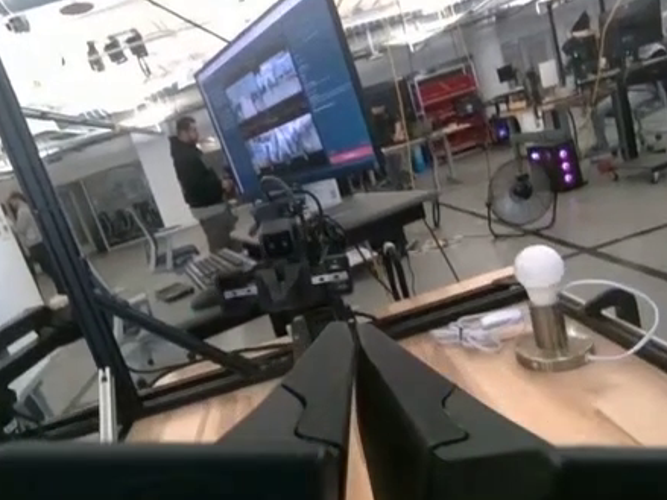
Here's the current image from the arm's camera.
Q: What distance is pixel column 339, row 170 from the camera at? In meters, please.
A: Depth: 1.169 m.
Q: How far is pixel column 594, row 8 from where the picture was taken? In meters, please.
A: I'd estimate 4.857 m.
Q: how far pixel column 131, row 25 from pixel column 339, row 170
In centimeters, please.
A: My estimate is 412.1 cm.
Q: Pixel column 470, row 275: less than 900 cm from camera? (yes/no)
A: yes
